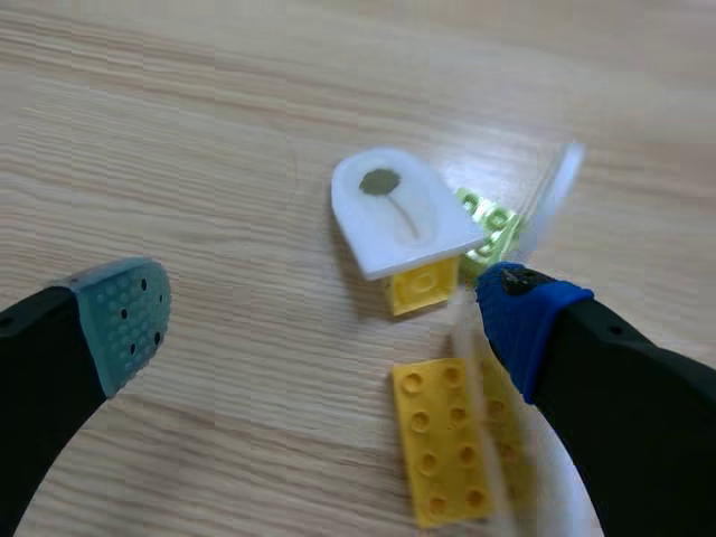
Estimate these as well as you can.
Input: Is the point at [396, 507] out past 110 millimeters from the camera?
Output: yes
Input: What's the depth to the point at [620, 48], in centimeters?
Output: 29.9 centimeters
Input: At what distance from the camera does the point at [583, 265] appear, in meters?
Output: 0.244 meters
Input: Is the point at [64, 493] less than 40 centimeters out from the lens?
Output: yes
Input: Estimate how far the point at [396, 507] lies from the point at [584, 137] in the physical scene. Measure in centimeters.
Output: 24.0 centimeters
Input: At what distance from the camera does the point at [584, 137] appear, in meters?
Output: 0.273 meters
